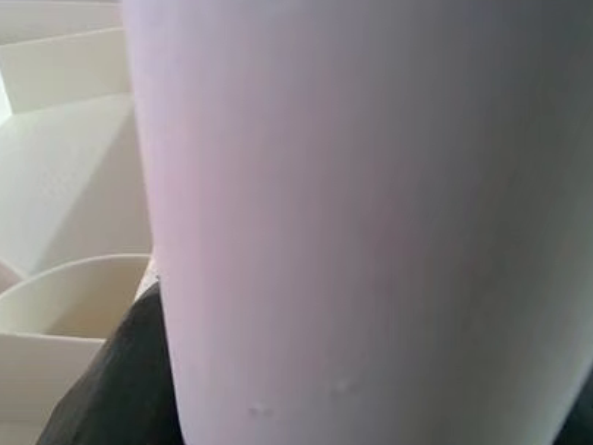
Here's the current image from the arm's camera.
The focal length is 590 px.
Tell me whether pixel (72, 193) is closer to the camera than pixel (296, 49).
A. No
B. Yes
A.
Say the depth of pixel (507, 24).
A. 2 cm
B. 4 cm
B.
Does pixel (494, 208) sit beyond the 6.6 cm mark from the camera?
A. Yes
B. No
B.
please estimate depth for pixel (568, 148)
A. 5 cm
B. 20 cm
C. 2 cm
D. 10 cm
A.
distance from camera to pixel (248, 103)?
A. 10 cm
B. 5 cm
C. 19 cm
B.
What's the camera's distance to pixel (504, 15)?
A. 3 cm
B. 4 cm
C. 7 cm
B.
